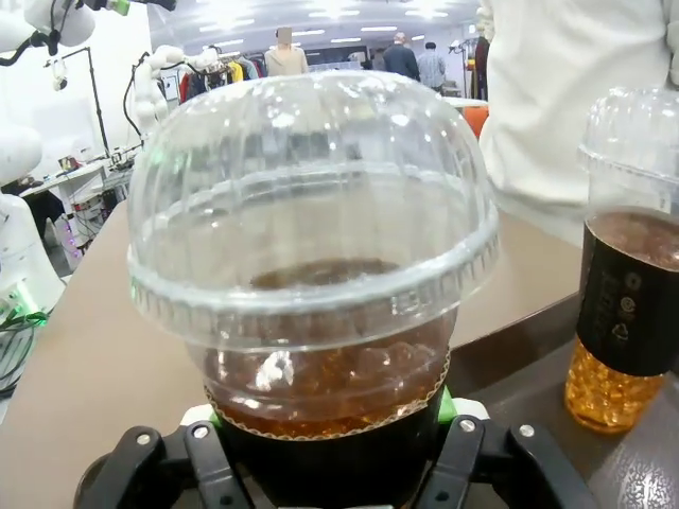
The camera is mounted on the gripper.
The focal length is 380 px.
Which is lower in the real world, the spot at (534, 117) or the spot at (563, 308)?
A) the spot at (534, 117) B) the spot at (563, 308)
B)

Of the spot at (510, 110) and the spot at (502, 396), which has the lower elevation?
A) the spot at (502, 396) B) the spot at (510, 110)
A)

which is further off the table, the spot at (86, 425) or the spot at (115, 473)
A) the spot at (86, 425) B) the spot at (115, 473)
B)

